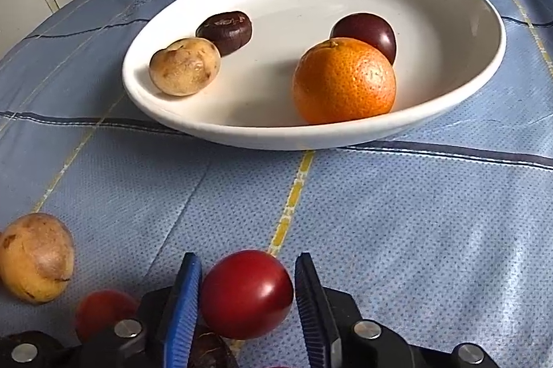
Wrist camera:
Not the length, the width: how wide is the glossy round red fruit?
approx. 0.033 m

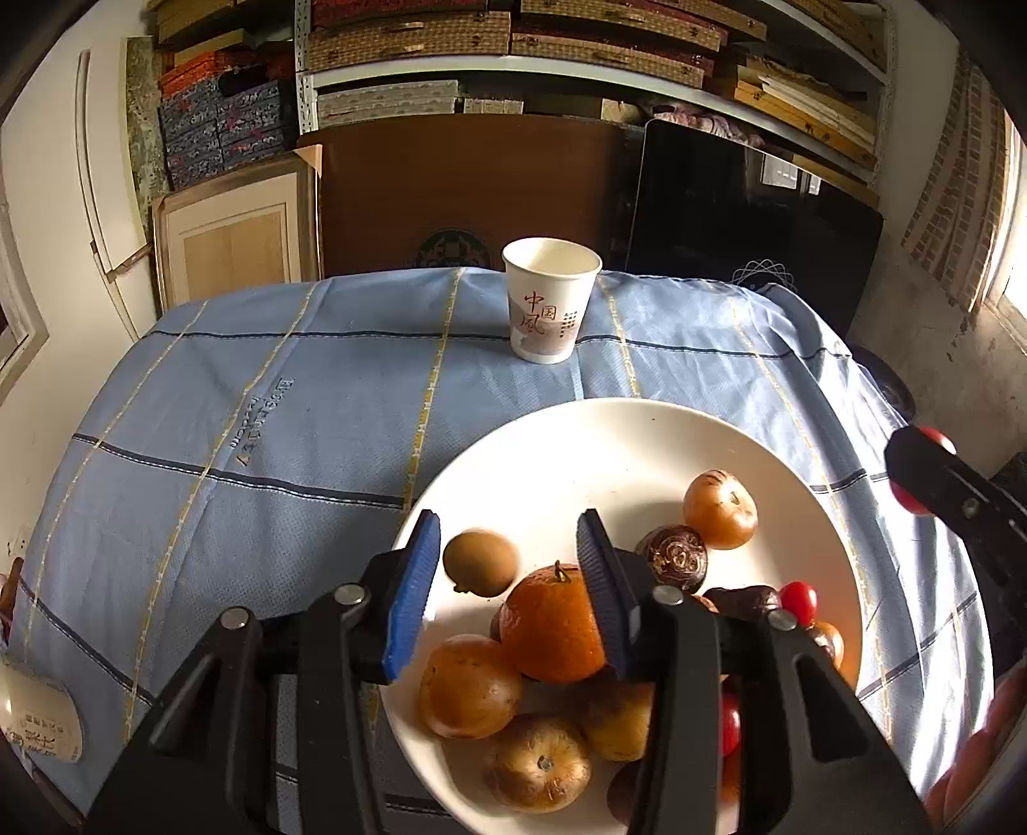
Not the length, the width: how wide is the white paper cup?
approx. 0.061 m

